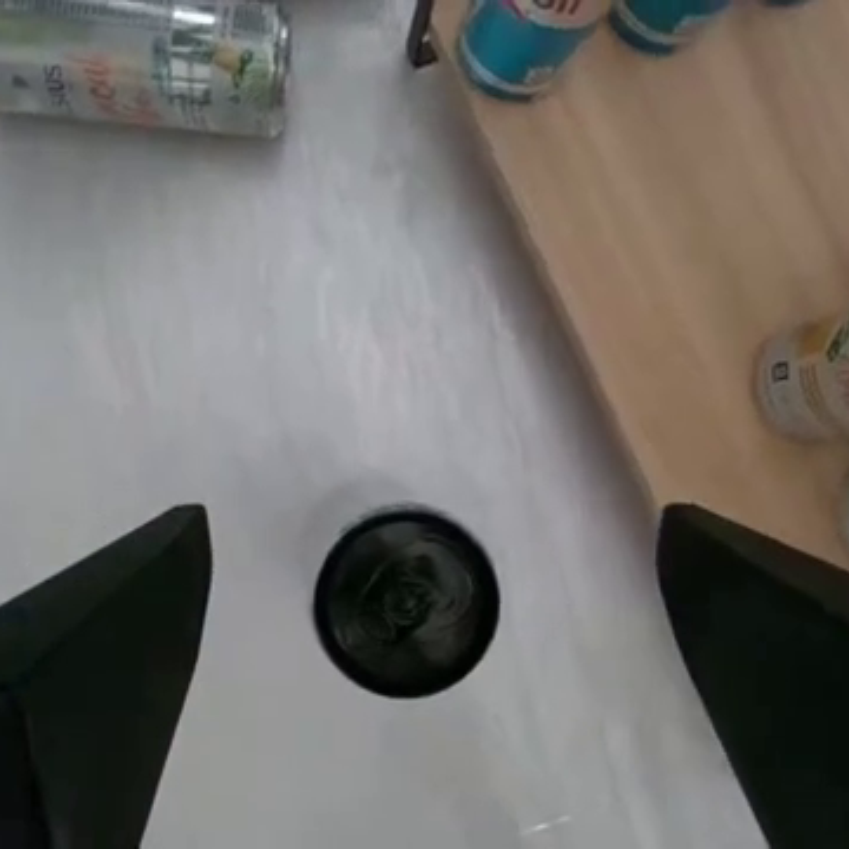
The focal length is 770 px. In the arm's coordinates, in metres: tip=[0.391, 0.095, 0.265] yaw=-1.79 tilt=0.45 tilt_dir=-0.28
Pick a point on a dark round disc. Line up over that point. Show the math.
Dark round disc: pixel (406, 600)
Going straight down, the gripper lands at: (391, 521)
Gap right in the picture ~ 0.004 m
Gap up in the picture ~ -0.023 m
Picture right, in the arm's axes = (cos(yaw), sin(yaw)) = (cos(-1.79), sin(-1.79)) = (-0.217, -0.976)
Picture up, in the arm's axes = (-sin(yaw), cos(yaw)) = (0.976, -0.217)
Move = gap right * picture right + gap up * picture up = 0.004 * (-0.217, -0.976) + (-0.023) * (0.976, -0.217) = (-0.023, 0.001) m
Goal = tip + move = (0.391, 0.095) + (-0.023, 0.001) = (0.368, 0.096) m
Length of the move = sqrt((-0.023)**2 + 0.001**2) = 0.023 m
Lined up already (within 0.02 m)? 0.023 >= 0.02, so no
